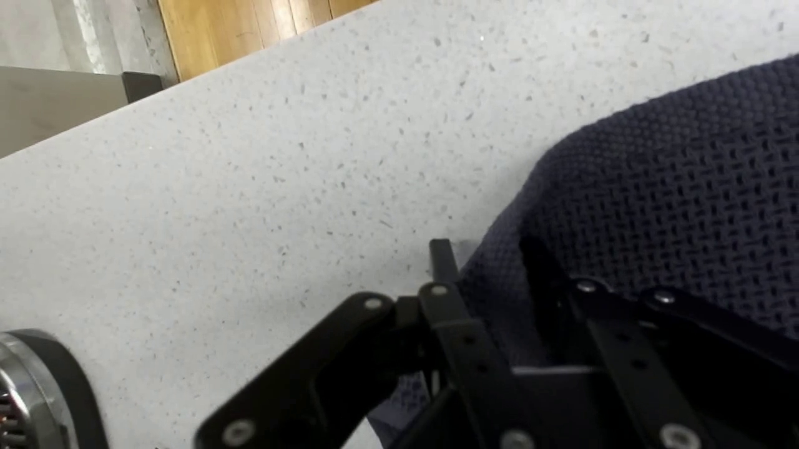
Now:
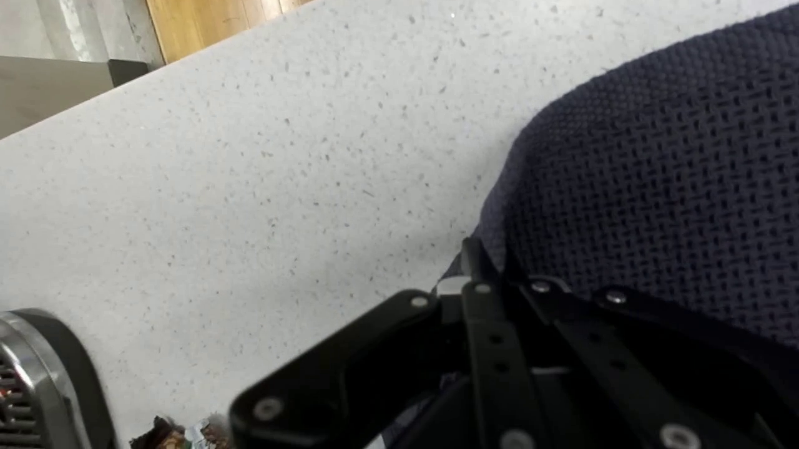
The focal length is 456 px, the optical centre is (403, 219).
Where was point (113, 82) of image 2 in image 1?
[127, 94]
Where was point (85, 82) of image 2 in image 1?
[99, 94]
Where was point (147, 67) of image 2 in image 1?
[161, 80]
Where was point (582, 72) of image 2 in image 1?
[624, 101]
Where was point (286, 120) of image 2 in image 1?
[300, 144]
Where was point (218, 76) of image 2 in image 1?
[230, 97]
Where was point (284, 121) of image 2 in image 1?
[298, 145]
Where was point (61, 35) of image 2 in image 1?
[77, 47]
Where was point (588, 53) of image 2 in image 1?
[631, 81]
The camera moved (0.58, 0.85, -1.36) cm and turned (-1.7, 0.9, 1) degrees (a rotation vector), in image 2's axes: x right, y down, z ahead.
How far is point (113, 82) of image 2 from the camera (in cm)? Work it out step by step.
In image 1: (127, 94)
Lens distortion: small
With the camera's turn undone = (127, 94) rotated by (1.7, -0.9, -1) degrees = (112, 83)
Disparity in x = 112 − 113 = -1 px, too small to triangulate
Estimated depth ≈ 136.9 cm
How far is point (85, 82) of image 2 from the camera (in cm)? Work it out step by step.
In image 1: (99, 94)
Lens distortion: small
With the camera's turn undone = (99, 94) rotated by (1.7, -0.9, -1) degrees = (84, 83)
Disparity in x = 84 − 85 = -1 px, too small to triangulate
Estimated depth ≈ 130.3 cm
